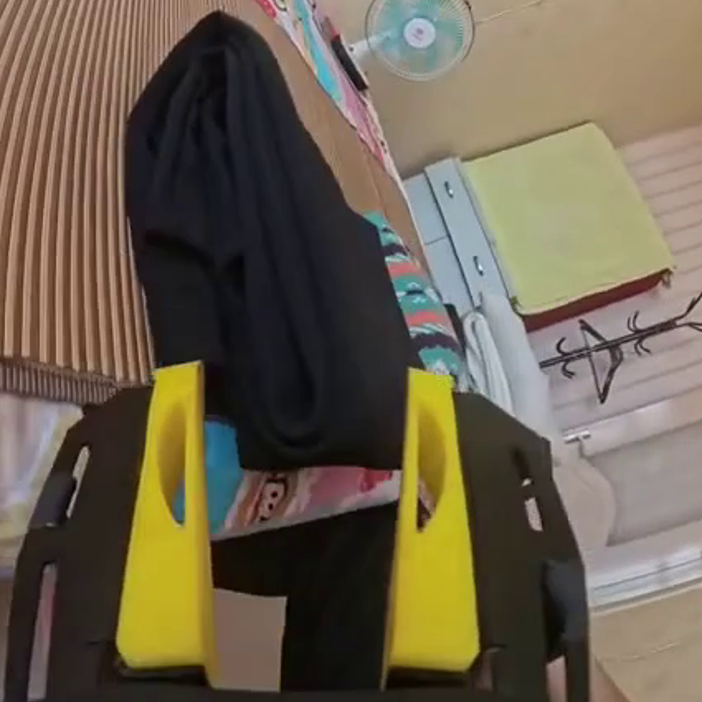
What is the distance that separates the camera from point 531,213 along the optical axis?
2457 mm

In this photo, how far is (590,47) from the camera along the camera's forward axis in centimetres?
196.2

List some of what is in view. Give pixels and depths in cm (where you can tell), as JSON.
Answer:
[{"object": "black pants", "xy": [238, 230]}, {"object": "wall fan", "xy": [418, 27], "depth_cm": 147.8}]

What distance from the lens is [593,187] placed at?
237.9cm

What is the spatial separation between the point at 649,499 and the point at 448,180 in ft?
6.898

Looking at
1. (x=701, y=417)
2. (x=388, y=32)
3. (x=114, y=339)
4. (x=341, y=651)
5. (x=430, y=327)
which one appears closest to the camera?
(x=114, y=339)

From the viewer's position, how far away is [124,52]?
31.4 centimetres

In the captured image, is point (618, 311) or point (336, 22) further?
point (618, 311)

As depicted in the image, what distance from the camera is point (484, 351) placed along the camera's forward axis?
3.496ft

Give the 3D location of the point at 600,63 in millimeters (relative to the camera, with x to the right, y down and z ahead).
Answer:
(1371, -1558, 2066)

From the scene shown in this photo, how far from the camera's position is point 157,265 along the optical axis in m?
0.258

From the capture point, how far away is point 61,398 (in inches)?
7.41

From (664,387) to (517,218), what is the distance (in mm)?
1253

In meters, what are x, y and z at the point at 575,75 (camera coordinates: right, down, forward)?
(1.238, -1.498, 2.135)

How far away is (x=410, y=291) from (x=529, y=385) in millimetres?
395

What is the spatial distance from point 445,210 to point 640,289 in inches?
47.24

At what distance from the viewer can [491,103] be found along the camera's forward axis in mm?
2268

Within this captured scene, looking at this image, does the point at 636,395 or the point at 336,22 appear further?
the point at 636,395
